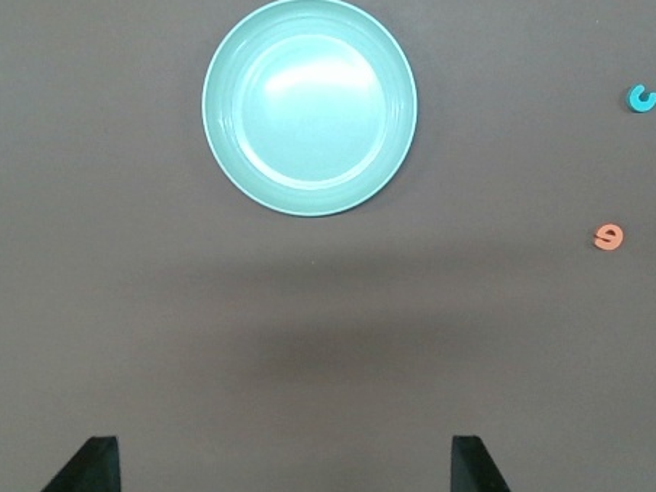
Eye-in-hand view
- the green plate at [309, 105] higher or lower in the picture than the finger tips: higher
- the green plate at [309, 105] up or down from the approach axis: up
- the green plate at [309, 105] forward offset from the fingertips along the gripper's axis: 15 inches
